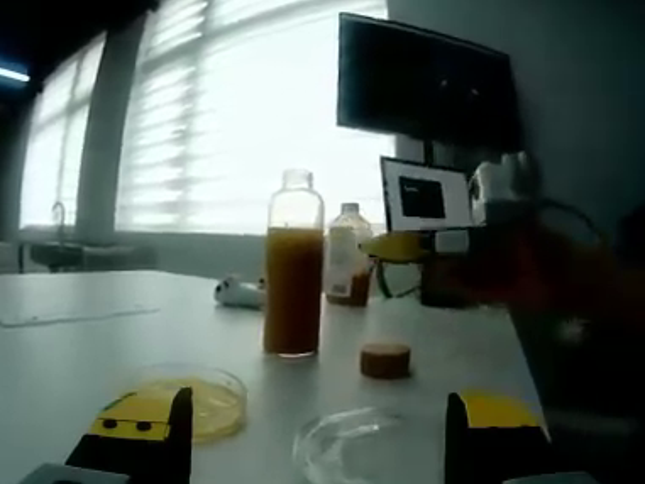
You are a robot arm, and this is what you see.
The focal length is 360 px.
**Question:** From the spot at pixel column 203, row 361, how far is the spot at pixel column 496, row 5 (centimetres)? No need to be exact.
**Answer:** I'd say 157 centimetres.

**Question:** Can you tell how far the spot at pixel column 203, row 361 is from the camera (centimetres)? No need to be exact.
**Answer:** It's 36 centimetres away.

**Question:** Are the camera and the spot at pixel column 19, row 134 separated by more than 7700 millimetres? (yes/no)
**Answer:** No.

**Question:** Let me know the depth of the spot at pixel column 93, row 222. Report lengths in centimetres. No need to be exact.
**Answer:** Its depth is about 223 centimetres.

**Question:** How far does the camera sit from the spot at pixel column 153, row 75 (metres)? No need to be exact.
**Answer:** That's 2.04 metres.

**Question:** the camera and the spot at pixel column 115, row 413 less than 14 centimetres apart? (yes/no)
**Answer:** Yes.

